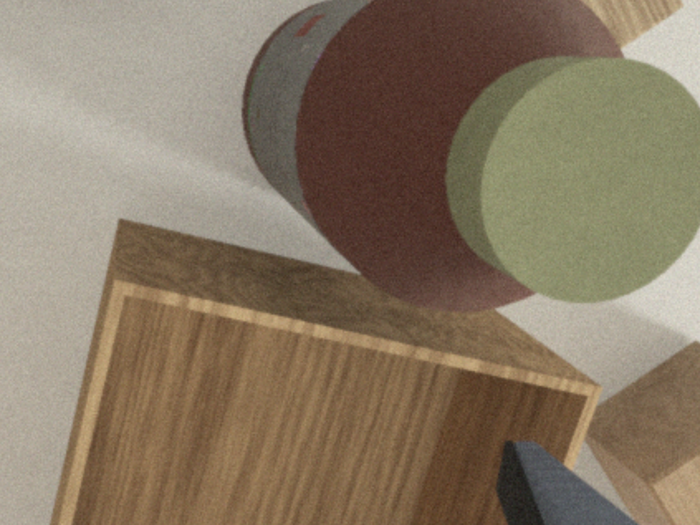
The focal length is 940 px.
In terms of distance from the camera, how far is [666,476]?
24.7 centimetres

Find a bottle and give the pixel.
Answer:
(479, 141)

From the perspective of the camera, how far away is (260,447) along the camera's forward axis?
264mm

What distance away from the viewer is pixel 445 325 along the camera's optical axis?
0.23m

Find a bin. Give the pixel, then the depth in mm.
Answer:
[298, 429], 265 mm

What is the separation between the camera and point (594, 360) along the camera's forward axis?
28.4 cm

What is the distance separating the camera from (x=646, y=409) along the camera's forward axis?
27.3cm

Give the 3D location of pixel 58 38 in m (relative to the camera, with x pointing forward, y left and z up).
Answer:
(0.231, 0.073, 0.056)

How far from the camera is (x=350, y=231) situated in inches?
6.01

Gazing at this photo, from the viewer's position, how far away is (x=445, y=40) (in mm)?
140

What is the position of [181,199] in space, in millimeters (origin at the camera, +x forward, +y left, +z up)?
(246, 45, 17)

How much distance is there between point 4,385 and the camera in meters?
0.25
